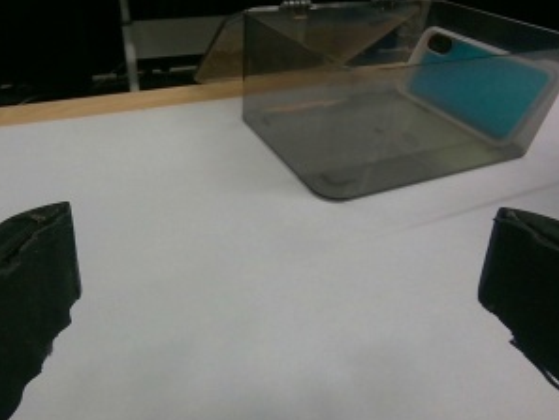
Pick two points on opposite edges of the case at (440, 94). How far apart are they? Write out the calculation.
True span ≈ 26.0 cm
Edge pixels: (242, 103), (558, 90)
Span in pixels = √((558 - 242)² + (103 - 90)²) = 316 px
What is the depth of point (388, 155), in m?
0.291
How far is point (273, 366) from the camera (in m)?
0.194
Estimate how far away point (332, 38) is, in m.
0.409
